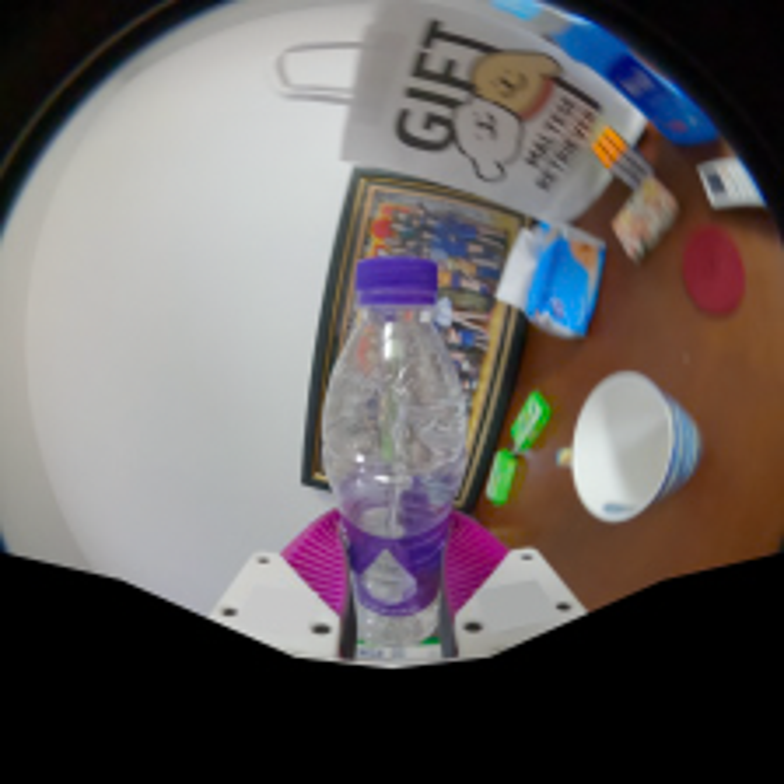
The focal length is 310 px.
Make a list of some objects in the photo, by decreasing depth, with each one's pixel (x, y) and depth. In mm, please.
framed group photo: [470, 239]; 454 mm
green candy wrapper: [505, 467]; 452 mm
green candy wrapper: [533, 418]; 396 mm
blue snack packet: [554, 274]; 311 mm

